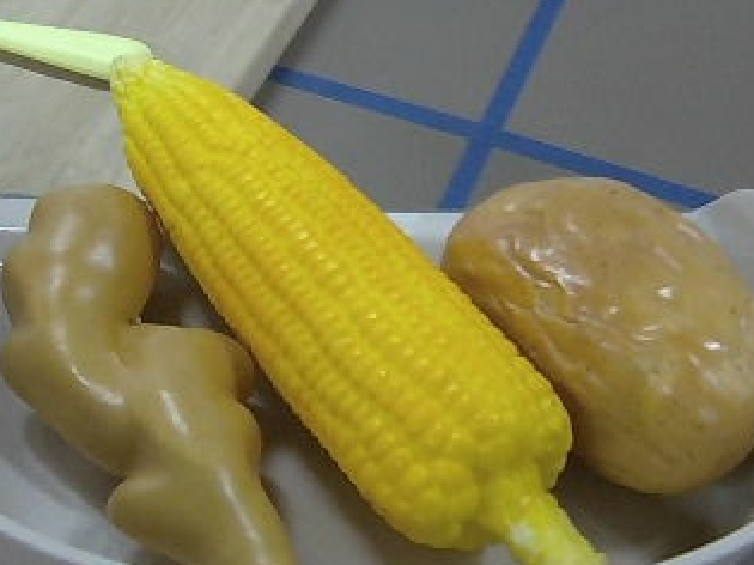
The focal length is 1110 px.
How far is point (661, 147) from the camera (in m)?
0.450
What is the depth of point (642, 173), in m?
0.442
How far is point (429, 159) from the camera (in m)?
0.449
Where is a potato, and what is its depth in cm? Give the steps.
Location: (630, 307)
Edges: (529, 182), (732, 467)
Span in pixels = √((732 − 529)² + (467 − 182)²) = 350 px
Physical span ≈ 7.9 cm
Depth = focal length × physical span / span in pixels = 1110 × 7.9 / 350 = 25.1 cm
